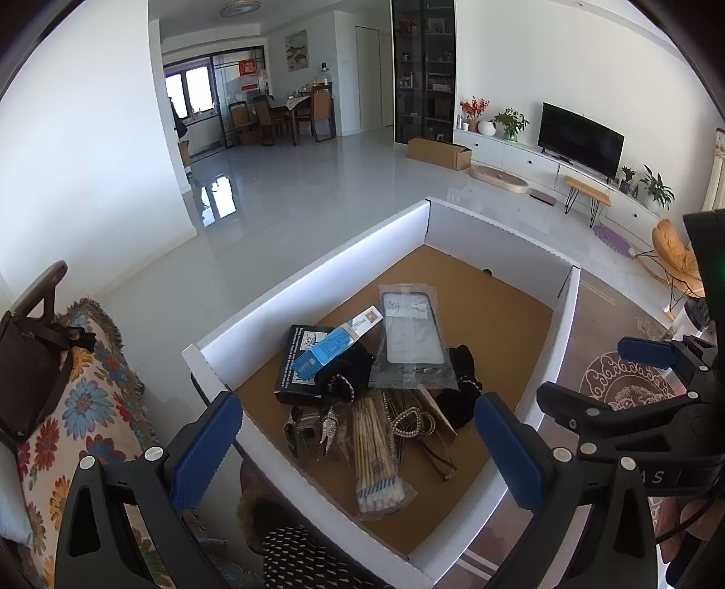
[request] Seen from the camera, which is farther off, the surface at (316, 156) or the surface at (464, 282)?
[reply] surface at (316, 156)
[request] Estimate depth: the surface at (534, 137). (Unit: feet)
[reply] 7.1
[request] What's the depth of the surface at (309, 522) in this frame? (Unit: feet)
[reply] 0.5
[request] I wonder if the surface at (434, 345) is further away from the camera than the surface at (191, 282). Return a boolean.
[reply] false
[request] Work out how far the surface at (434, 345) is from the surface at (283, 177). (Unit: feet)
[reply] 10.3
